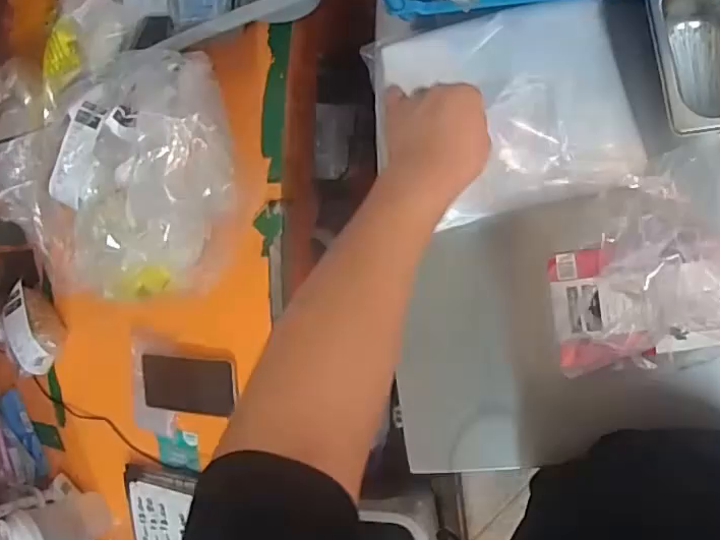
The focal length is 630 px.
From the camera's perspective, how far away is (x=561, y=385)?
2.065 ft

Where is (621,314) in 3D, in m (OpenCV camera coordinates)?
(0.239, 0.043, 0.540)

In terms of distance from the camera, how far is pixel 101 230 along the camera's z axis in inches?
27.92

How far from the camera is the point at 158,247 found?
2.410 feet

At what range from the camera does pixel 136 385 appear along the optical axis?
2.897ft

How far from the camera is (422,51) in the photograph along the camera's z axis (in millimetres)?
687

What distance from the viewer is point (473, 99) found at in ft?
1.805

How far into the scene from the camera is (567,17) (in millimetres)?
629

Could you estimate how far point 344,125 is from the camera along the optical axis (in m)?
1.412

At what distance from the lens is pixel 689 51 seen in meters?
0.588
